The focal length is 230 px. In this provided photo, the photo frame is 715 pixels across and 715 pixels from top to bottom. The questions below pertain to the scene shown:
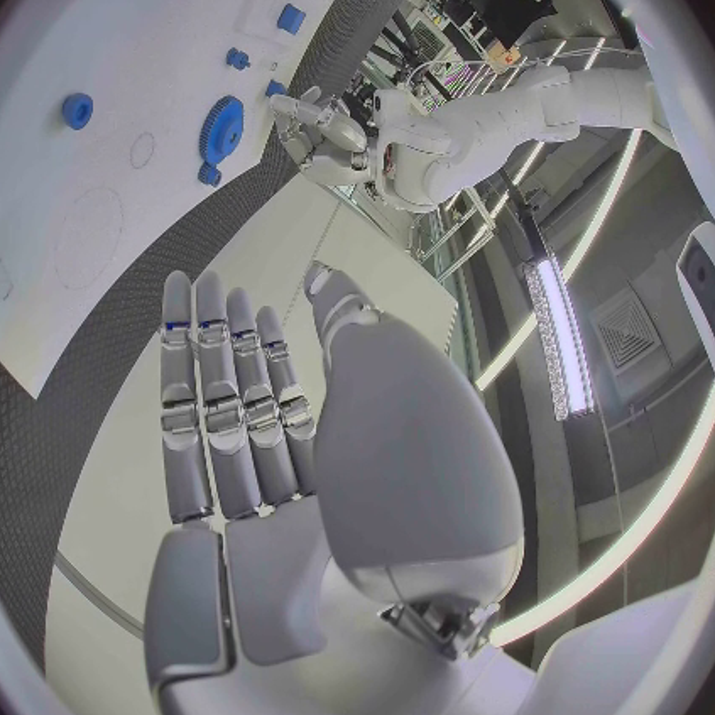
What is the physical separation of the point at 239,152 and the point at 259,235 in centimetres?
73.0

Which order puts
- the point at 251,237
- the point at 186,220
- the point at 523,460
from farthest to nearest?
the point at 523,460 → the point at 251,237 → the point at 186,220

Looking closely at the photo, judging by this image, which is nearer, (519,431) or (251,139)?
(251,139)

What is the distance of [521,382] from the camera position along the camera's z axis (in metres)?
1.686

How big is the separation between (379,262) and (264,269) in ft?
1.859

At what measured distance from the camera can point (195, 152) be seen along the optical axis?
156 mm

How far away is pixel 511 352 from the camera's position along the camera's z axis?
5.377 ft

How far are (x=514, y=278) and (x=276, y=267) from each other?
2278 mm

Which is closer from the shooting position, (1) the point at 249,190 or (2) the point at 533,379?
(1) the point at 249,190

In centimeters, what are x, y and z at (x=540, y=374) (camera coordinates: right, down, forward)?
(151.0, 11.1, 154.7)

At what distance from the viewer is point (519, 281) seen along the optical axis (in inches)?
76.30

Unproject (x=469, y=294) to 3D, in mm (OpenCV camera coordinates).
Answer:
(1273, -564, 2395)

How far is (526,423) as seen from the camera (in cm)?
155.1

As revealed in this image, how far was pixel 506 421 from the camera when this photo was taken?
1.712 metres

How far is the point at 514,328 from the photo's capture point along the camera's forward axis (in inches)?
73.59

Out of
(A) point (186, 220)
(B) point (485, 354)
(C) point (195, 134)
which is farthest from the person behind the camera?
(B) point (485, 354)

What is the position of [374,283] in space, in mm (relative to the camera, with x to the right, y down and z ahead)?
(86, -298, 1123)

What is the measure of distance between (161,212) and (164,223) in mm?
18

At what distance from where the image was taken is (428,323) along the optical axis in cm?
125.7

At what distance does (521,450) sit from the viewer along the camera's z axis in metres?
1.519

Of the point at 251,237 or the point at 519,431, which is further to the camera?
the point at 519,431

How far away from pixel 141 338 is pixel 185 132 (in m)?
0.227

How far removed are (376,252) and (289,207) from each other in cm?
46.3
